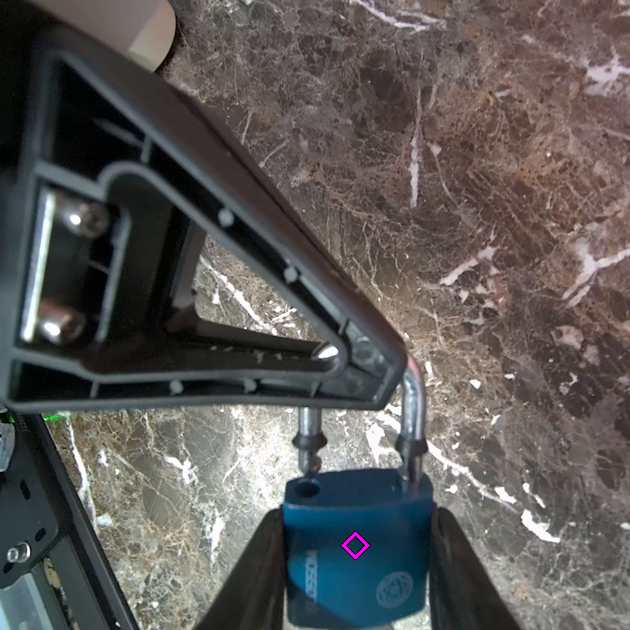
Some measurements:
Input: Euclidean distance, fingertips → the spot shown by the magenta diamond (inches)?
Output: around 0.5 inches
